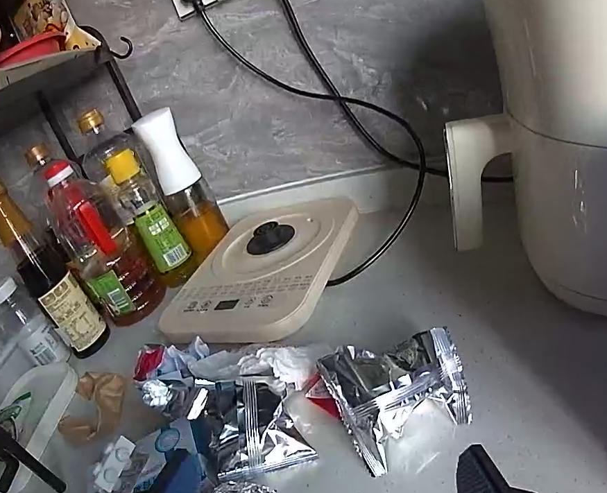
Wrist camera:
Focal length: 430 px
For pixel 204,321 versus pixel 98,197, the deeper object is pixel 98,197.
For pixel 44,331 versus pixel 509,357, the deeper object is pixel 44,331.
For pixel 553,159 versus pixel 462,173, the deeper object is pixel 462,173.
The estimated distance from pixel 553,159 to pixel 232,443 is 268 mm.
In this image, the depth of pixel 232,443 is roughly 240 mm.
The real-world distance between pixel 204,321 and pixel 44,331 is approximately 249 mm.
